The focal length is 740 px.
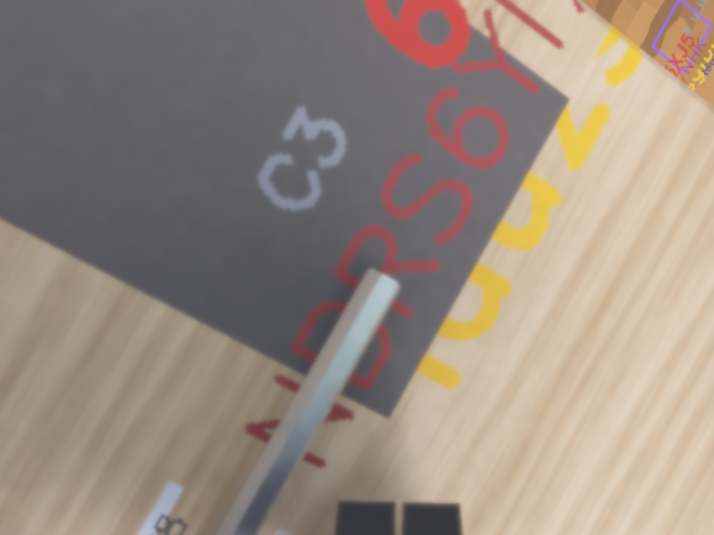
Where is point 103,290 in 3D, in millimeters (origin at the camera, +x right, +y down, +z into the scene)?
(-36, 3, 107)

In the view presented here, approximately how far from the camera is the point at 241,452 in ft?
0.377

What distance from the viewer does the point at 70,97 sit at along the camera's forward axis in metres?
0.104

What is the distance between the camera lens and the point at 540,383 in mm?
126

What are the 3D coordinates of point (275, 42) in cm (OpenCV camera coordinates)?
(-1.2, -3.3, 11.0)

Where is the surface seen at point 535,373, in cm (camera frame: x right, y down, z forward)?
(3.1, 1.8, 12.6)

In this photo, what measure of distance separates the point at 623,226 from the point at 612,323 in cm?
1.7

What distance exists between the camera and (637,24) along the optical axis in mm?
986

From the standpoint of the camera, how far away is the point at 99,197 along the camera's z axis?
106mm

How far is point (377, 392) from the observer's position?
11.9cm

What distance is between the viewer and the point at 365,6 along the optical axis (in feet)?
0.368

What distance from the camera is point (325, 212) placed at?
114 millimetres

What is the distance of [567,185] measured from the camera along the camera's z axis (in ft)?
0.406
